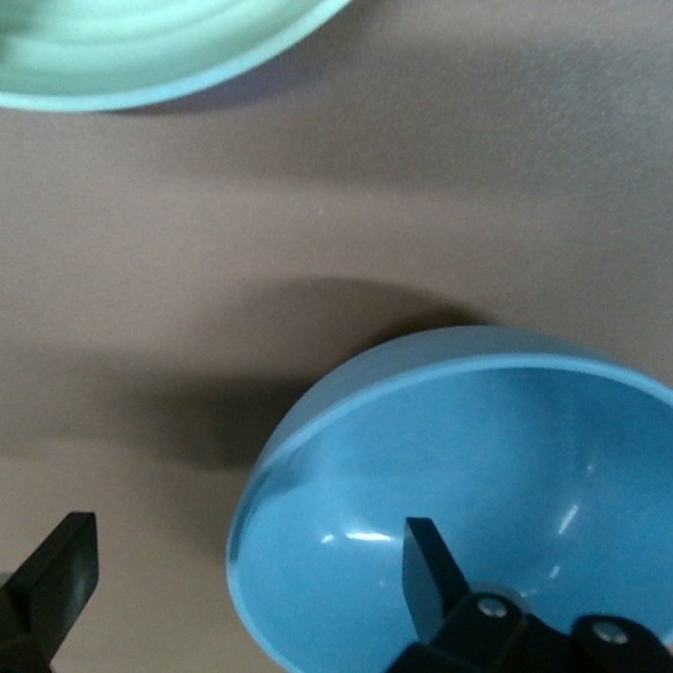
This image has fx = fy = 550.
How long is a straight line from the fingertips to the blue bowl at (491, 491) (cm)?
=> Roughly 8.9cm
